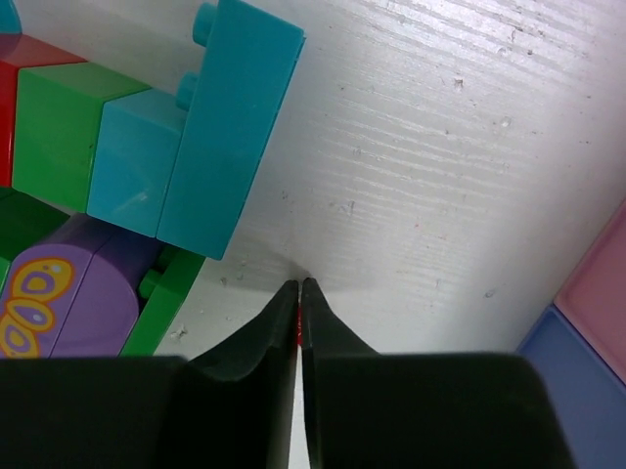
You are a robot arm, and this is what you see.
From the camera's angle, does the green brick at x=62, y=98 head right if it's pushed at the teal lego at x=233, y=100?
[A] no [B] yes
B
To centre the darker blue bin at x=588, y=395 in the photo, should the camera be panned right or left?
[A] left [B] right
B
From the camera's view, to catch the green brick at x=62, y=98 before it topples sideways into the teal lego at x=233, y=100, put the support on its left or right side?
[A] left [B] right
B
